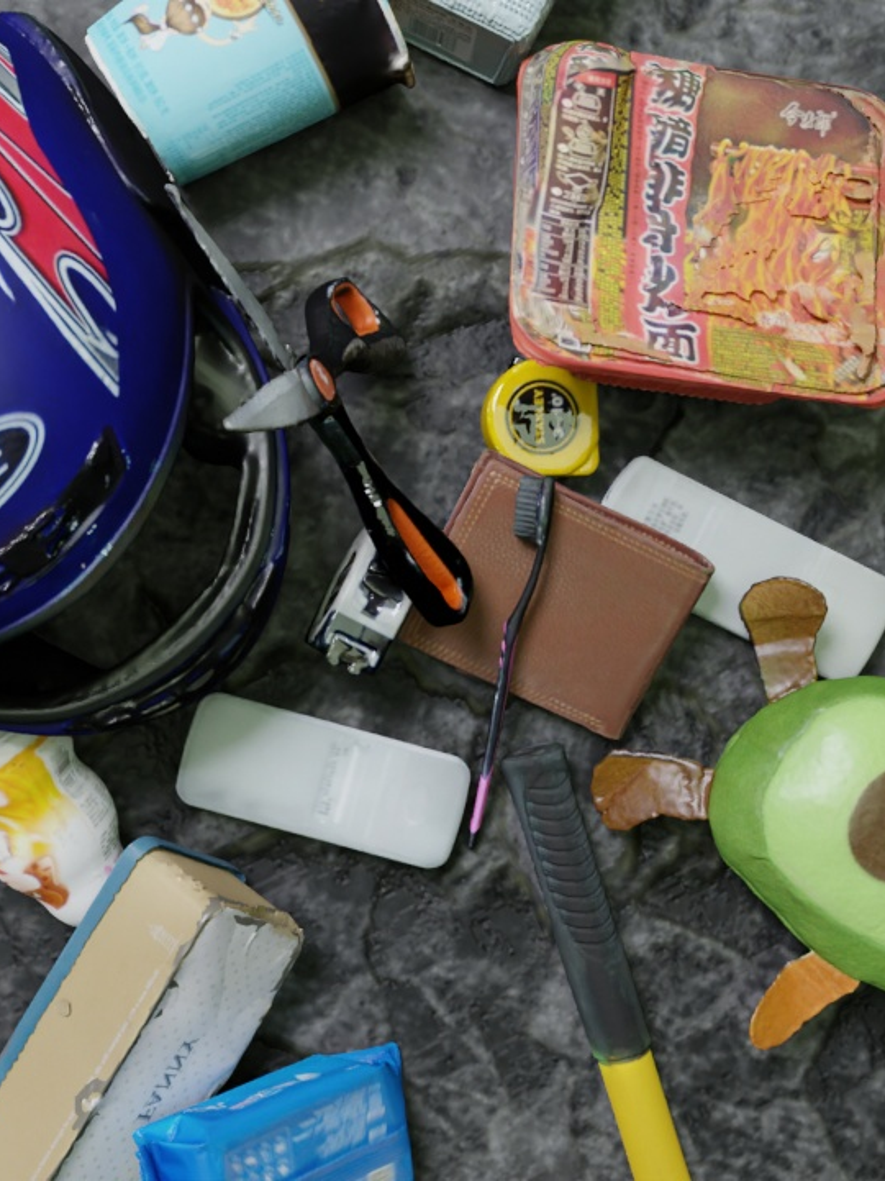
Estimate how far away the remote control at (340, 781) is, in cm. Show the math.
Opposite edges: (184, 744), (462, 818)
True span parallel to the image plane ≈ 13.7 cm
Span in pixels = √((462 − 184)² + (818 − 744)²) = 288 px
Focal length ≈ 1500 px
Distance from the camera = focal length × true span / span in pixels = 1500 × 13.7 / 288 = 71.4 cm
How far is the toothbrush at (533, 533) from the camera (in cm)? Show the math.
Opposite edges: (531, 476), (476, 839)
True span parallel to the image plane ≈ 17.1 cm
Span in pixels = √((531 − 476)² + (839 − 476)²) = 367 px
Distance from the camera = focal length × true span / span in pixels = 1500 × 17.1 / 367 = 69.9 cm
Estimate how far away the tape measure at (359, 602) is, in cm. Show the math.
Opposite edges: (371, 540), (314, 648)
True span parallel to the image plane ≈ 5.6 cm
Span in pixels = √((371 − 314)² + (648 − 540)²) = 122 px
Distance from the camera = focal length × true span / span in pixels = 1500 × 5.6 / 122 = 68.9 cm
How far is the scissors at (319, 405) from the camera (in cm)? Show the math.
Opposite edges: (164, 187), (460, 621)
True span parallel to the image plane ≈ 22.0 cm
Span in pixels = √((460 − 164)² + (621 − 187)²) = 525 px
Distance from the camera = focal length × true span / span in pixels = 1500 × 22.0 / 525 = 62.9 cm
